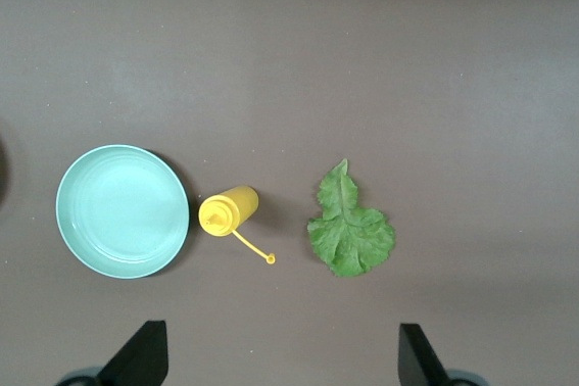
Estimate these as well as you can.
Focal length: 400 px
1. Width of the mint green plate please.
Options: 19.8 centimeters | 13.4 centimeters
19.8 centimeters
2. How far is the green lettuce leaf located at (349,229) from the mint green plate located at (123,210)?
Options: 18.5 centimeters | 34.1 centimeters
34.1 centimeters
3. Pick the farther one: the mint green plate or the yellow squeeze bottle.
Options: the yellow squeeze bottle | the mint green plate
the mint green plate
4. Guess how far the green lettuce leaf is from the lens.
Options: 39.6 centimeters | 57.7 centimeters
57.7 centimeters
